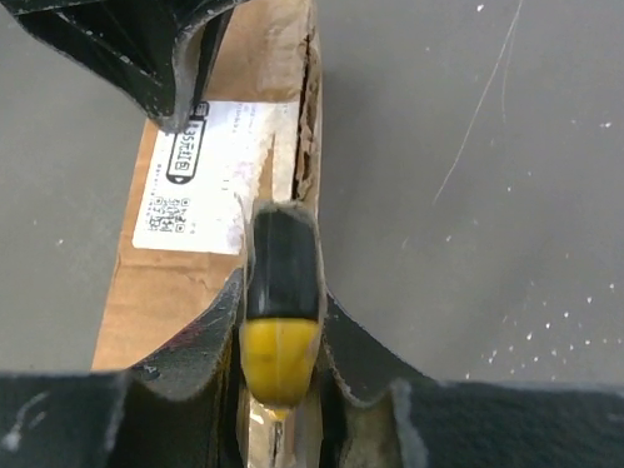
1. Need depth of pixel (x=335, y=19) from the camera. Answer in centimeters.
Close to 32.9cm.
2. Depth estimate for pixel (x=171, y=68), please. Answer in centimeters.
Close to 17.1cm.
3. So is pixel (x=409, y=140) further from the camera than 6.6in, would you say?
Yes
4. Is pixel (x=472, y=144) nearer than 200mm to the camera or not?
No
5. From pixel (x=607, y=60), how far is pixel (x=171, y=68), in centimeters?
Just about 28.5cm.
